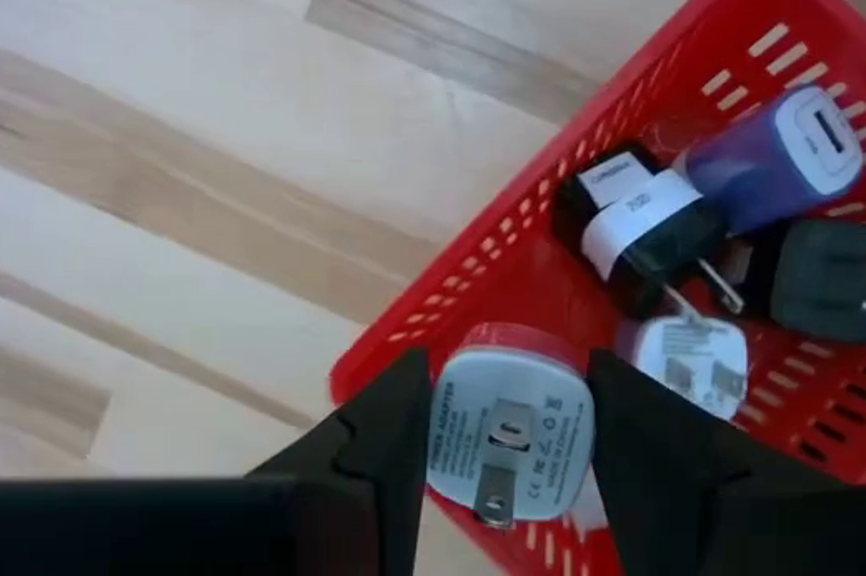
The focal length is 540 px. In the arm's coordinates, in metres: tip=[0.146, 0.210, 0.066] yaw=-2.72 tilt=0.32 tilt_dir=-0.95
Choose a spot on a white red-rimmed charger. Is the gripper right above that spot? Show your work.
White red-rimmed charger: pixel (507, 428)
Spot straight below the gripper: (509, 371)
Offset right in the image ≈ -0.001 m
Offset up in the image ≈ -0.006 m
Image right, in the arm's axes = (cos(yaw), sin(yaw)) = (cos(-2.72), sin(-2.72)) = (-0.912, -0.409)
Image up, in the arm's axes = (-sin(yaw), cos(yaw)) = (0.409, -0.912)
Move = offset right × image right + offset up × image up = -0.001 × (-0.912, -0.409) + (-0.006) × (0.409, -0.912) = (-0.002, 0.006) m
Target = tip + move = (0.146, 0.210) + (-0.002, 0.006) = (0.144, 0.216) m
Distance to move = √((-0.002)² + 0.006²) = 0.006 m
Lined up (within 0.02 m)? 0.006 < 0.02, so yes
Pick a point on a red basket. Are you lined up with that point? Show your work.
Red basket: pixel (856, 403)
Spot straight below the gripper: (509, 371)
Offset right in the image ≈ 0.094 m
Offset up in the image ≈ -0.016 m
Image right, in the arm's axes = (cos(yaw), sin(yaw)) = (cos(-2.72), sin(-2.72)) = (-0.912, -0.409)
Image up, in the arm's axes = (-sin(yaw), cos(yaw)) = (0.409, -0.912)
Move = offset right × image right + offset up × image up = 0.094 × (-0.912, -0.409) + (-0.016) × (0.409, -0.912) = (-0.092, -0.024) m
Target = tip + move = (0.146, 0.210) + (-0.092, -0.024) = (0.054, 0.186) m
Distance to move = √((-0.092)² + (-0.024)²) = 0.095 m
Lined up (within 0.02 m)? 0.095 ≥ 0.02, so no
